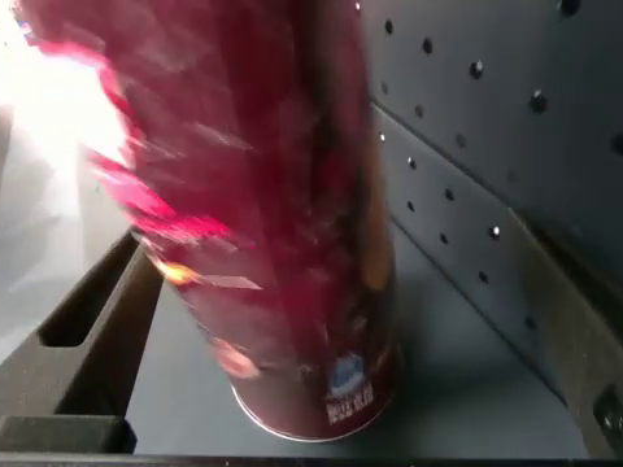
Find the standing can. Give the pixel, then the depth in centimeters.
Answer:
(286, 260), 9.6 centimeters

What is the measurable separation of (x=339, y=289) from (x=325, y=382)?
0.121ft

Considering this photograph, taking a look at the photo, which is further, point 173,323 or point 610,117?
point 173,323

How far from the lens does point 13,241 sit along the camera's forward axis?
25.3 centimetres

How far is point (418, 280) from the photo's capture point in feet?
0.676

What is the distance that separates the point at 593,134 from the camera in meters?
0.108

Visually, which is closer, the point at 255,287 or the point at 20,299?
the point at 255,287

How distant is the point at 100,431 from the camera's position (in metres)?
0.063

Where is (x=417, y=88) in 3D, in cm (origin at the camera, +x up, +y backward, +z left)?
(6.0, -17.4, -4.4)

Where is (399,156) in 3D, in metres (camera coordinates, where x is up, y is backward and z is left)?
(0.038, -0.205, -0.043)

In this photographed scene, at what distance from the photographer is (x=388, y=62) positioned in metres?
0.187

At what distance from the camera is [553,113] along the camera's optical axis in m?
0.117

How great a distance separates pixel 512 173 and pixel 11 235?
0.276m

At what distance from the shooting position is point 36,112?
14.43 inches

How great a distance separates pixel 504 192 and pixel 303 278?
0.086 meters

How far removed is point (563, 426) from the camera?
151mm

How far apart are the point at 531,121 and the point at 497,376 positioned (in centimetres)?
9.9

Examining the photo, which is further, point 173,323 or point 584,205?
point 173,323
